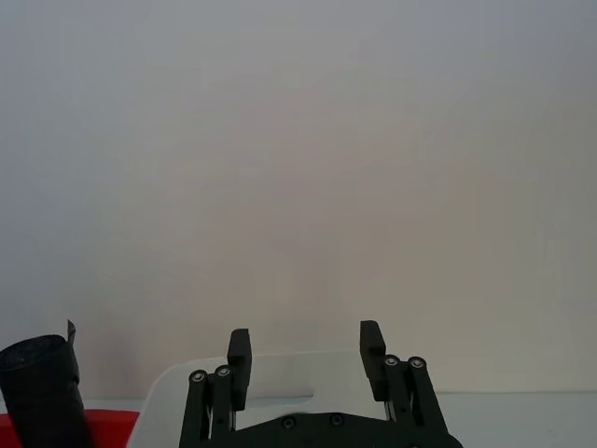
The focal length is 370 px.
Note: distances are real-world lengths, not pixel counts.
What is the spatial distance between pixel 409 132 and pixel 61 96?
1.016 ft

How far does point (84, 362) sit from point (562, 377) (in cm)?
55.6

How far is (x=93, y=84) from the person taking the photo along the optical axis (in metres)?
0.317

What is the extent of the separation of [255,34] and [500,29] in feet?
0.659

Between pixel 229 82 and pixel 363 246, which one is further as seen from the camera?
pixel 363 246

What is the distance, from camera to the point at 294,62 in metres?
0.309

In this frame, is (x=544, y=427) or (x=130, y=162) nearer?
(x=130, y=162)

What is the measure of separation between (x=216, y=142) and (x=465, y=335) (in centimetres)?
33.4

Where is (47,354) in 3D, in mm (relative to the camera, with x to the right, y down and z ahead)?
(-184, 96, 269)

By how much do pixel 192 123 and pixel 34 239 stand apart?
0.207 meters

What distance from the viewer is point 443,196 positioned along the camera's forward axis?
1.147 ft

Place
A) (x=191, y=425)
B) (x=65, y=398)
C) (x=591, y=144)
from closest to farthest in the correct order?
(x=191, y=425), (x=65, y=398), (x=591, y=144)

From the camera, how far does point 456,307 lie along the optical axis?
1.289ft

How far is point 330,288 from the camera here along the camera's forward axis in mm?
387

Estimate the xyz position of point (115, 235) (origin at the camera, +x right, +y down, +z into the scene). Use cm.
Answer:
(-18.2, 1.1, 36.7)

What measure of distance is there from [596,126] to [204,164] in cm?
35.4

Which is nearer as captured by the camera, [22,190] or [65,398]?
[65,398]

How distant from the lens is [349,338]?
16.08 inches

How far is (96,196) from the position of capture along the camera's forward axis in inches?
13.88

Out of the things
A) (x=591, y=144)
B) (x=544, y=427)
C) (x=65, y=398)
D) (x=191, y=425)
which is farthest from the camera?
(x=544, y=427)

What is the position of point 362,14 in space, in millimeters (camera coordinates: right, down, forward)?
(53, -170, 295)

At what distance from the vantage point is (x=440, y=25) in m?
0.297

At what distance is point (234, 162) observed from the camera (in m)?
0.340
